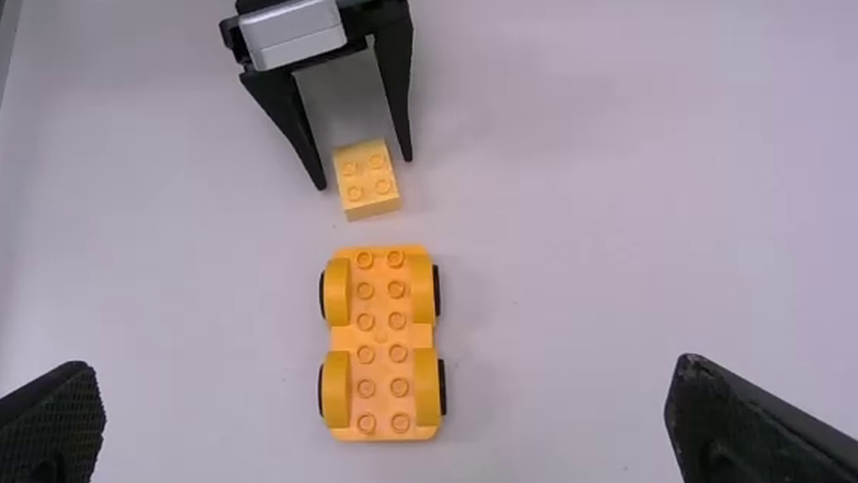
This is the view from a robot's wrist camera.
> How far would my fingertips travel in a straight line to get to the yellow block at (365, 169), in m? A rough figure will do.
0.24 m.
